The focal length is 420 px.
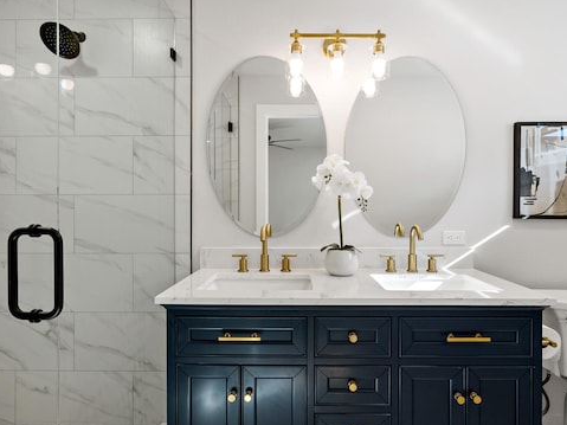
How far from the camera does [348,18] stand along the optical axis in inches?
87.3

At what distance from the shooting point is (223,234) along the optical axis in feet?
7.43

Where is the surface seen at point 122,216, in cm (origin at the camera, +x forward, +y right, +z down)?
(160, -61, 1)

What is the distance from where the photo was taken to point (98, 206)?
1430 mm

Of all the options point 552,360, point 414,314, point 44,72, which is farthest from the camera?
point 552,360

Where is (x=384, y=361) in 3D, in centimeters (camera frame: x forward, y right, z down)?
(157, 38, 56)

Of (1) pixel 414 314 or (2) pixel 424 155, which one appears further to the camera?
(2) pixel 424 155

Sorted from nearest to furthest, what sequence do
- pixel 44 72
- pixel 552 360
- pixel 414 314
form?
pixel 44 72, pixel 414 314, pixel 552 360

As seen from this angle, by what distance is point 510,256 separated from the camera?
7.22 feet

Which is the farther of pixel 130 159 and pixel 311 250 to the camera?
pixel 311 250

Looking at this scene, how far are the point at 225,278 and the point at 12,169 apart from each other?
1.16m

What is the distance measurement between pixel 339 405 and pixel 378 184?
3.69ft

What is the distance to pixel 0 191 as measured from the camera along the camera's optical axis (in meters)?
1.01

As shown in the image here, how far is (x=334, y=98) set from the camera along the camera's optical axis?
223 centimetres

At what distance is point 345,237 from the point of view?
7.35 feet

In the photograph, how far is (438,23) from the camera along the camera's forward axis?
2.20 metres

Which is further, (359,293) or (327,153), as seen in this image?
(327,153)

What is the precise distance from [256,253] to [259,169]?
0.45 meters

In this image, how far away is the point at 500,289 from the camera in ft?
5.56

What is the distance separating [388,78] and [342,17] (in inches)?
16.2

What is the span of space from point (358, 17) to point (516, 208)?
1.32m

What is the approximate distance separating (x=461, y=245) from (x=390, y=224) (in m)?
0.40

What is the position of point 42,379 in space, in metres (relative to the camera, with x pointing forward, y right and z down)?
(1.19, -0.67, 0.46)
